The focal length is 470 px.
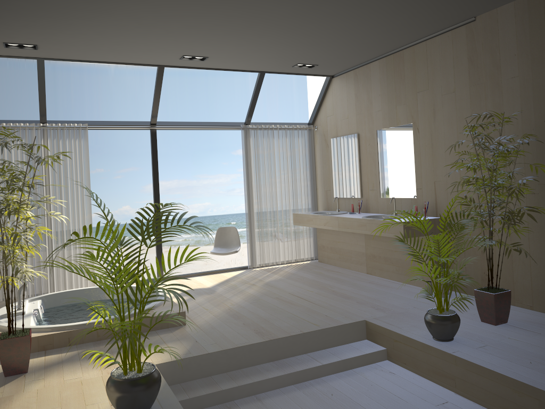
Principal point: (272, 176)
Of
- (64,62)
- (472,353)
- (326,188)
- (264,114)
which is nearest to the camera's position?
(472,353)

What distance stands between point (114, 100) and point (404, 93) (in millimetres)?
12684

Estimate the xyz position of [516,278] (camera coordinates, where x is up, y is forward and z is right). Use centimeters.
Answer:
(-93, 430, 223)

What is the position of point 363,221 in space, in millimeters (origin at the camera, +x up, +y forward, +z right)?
(-529, 5472, 1054)

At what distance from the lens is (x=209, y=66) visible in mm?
5953

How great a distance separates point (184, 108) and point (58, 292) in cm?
1220

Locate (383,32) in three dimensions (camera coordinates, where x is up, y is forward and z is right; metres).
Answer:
(1.50, 4.94, 1.16)

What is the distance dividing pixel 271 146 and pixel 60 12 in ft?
12.1

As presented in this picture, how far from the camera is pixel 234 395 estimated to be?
10.8 ft

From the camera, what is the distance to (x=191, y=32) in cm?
460

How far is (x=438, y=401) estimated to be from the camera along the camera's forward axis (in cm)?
313

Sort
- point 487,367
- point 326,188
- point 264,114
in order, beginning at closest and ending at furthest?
1. point 487,367
2. point 326,188
3. point 264,114

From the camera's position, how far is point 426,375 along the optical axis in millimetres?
3488

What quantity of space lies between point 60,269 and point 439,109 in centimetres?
479

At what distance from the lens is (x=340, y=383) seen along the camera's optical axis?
3.50 meters

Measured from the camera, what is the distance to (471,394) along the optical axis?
312 centimetres

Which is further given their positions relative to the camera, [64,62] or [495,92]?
[64,62]

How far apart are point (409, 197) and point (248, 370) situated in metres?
2.92

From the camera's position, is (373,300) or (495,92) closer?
(495,92)

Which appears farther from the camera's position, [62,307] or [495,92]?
[62,307]

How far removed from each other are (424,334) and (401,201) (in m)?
2.22

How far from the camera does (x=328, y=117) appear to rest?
702 cm

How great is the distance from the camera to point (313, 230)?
7.30m
